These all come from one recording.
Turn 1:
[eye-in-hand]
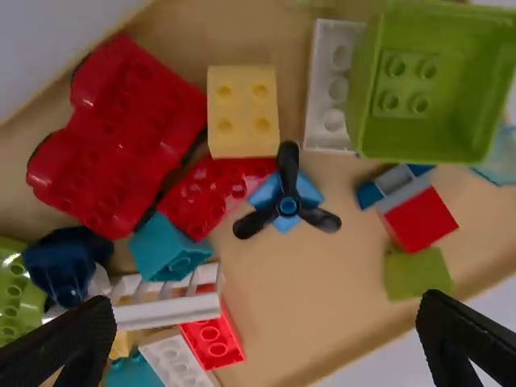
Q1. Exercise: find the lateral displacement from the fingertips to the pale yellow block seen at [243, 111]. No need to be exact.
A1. left by 1 centimeter

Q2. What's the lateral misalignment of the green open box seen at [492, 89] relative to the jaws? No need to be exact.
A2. right by 10 centimeters

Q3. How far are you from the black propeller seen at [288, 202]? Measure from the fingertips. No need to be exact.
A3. 8 centimeters

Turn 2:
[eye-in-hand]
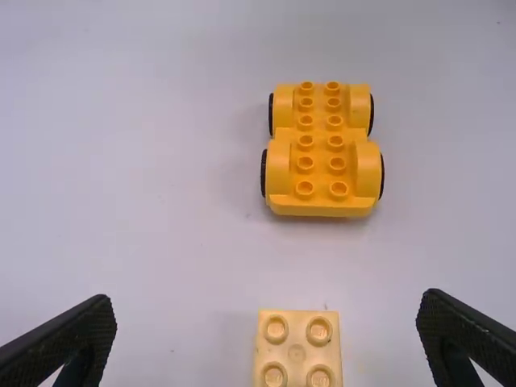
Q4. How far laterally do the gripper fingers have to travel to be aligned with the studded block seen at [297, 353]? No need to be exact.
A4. right by 1 centimeter

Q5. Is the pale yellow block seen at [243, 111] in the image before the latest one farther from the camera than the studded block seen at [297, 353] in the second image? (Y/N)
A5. Y

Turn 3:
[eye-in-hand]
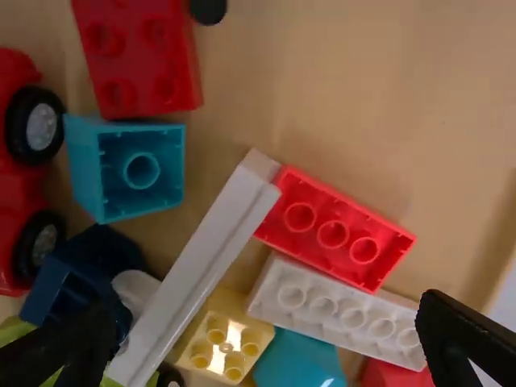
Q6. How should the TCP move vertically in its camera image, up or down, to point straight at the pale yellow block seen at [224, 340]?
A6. down

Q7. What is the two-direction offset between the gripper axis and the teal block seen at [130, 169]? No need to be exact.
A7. left by 5 centimeters and up by 3 centimeters

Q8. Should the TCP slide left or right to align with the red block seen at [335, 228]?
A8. right

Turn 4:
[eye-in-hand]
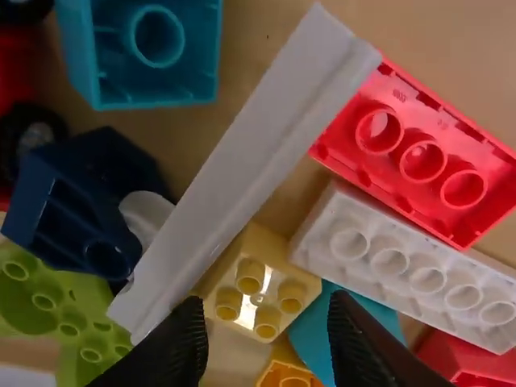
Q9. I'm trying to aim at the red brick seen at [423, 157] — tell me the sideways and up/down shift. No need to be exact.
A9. right by 5 centimeters and up by 4 centimeters

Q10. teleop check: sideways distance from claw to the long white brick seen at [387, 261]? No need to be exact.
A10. right by 4 centimeters

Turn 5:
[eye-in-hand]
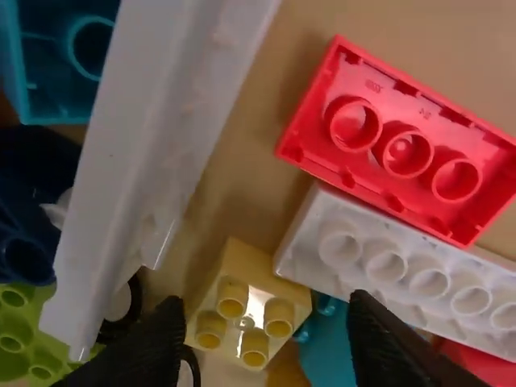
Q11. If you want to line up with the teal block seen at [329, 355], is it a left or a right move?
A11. right

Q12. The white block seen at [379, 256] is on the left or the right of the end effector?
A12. right

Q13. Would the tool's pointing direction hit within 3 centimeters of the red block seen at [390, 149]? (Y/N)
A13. N

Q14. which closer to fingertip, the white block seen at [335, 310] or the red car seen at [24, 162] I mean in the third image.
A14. the white block

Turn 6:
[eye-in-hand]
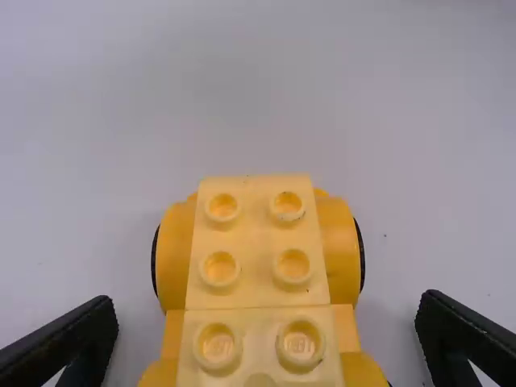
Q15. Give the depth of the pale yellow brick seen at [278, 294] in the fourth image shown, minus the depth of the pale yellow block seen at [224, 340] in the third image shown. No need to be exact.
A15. -3 centimeters

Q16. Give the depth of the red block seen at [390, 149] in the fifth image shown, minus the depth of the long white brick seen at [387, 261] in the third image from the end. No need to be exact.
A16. -2 centimeters

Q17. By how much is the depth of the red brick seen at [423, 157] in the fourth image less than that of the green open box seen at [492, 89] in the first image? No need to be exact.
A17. 5 centimeters

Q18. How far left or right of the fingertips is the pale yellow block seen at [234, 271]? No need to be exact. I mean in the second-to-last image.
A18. left by 1 centimeter

